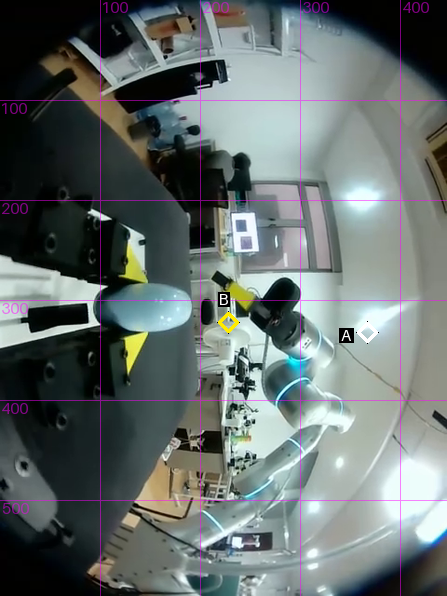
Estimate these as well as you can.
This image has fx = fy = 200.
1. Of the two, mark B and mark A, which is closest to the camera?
Mark B
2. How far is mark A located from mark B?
6.1 ft
